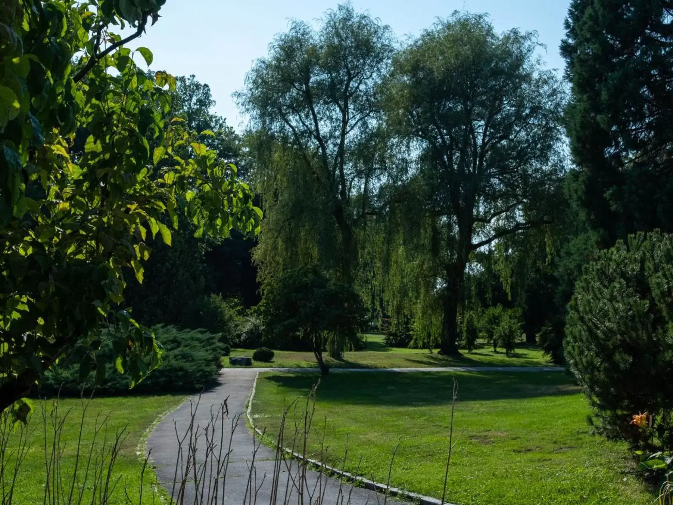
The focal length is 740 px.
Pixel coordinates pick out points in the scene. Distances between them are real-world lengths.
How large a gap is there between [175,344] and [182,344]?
25 cm

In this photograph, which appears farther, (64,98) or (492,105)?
(492,105)

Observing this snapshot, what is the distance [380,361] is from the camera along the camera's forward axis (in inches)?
1237

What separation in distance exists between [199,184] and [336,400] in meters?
15.2

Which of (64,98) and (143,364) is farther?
(143,364)

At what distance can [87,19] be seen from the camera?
12.1 ft

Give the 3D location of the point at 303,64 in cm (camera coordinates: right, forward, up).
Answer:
(-130, 2925, 740)

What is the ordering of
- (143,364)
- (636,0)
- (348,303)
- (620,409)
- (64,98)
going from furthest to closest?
(348,303), (636,0), (620,409), (143,364), (64,98)

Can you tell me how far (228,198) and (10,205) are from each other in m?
2.25

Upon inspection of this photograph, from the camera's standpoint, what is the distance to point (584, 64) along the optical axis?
57.6ft

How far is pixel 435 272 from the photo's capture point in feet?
94.3

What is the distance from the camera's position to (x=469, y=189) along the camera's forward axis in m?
27.8

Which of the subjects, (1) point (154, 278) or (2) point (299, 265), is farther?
(1) point (154, 278)

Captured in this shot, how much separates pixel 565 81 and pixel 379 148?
7.72 metres

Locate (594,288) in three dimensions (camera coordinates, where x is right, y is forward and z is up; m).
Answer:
(3.10, 8.84, -0.43)

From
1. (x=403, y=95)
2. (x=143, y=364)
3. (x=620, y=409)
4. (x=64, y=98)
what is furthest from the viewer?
(x=403, y=95)

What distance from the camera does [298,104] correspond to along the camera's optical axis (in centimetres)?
2932

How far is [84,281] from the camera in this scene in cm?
300

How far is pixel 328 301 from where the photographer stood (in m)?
23.7

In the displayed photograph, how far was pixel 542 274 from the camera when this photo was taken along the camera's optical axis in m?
37.3

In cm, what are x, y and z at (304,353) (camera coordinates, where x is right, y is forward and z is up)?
(-158, 3638, -490)

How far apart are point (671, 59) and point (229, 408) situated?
1237 centimetres

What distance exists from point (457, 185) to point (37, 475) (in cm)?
2104
